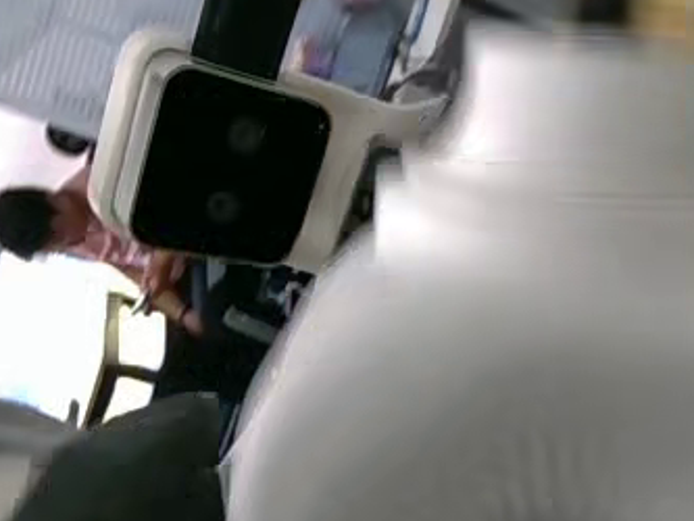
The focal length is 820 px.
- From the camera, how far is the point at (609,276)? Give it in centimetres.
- 6.8 centimetres
